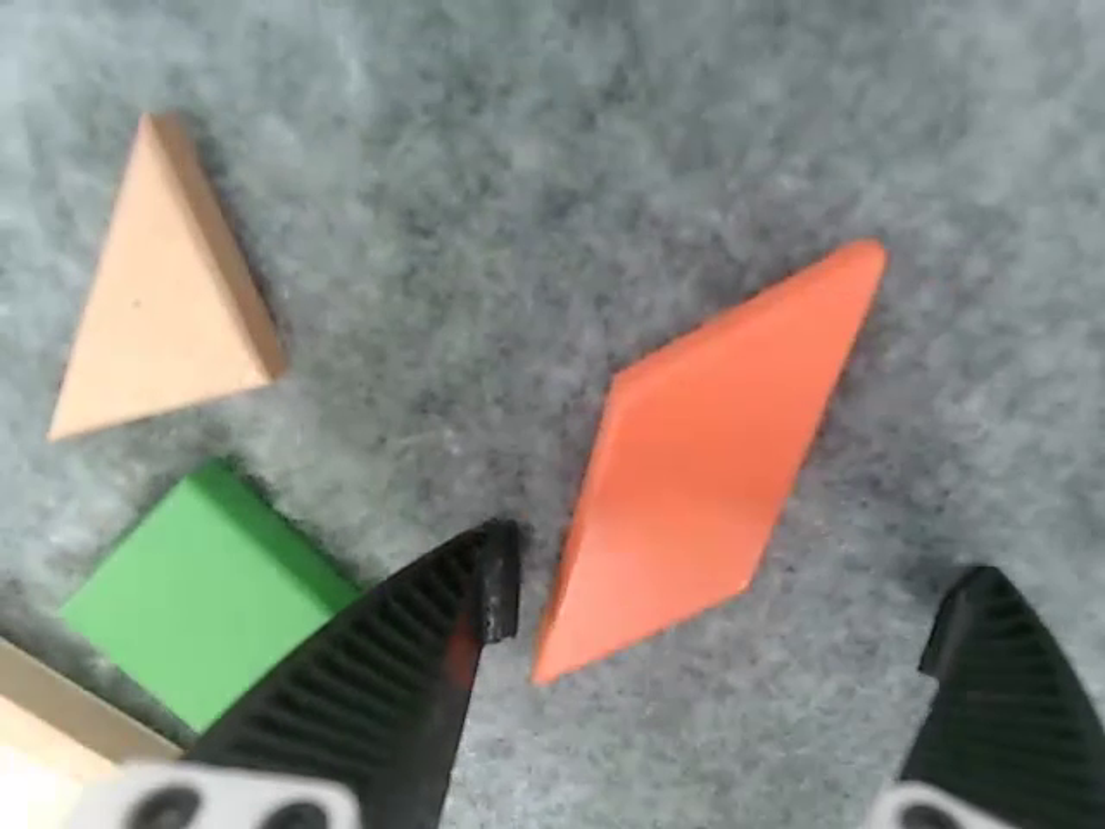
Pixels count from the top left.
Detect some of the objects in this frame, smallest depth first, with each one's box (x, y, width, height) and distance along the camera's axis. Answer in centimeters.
1. beige triangle block: [48, 114, 237, 325], 9.6 cm
2. orange rhombus block: [534, 240, 352, 442], 9.8 cm
3. green square block: [62, 461, 295, 270], 11.1 cm
4. light wooden block: [0, 641, 180, 188], 12.4 cm

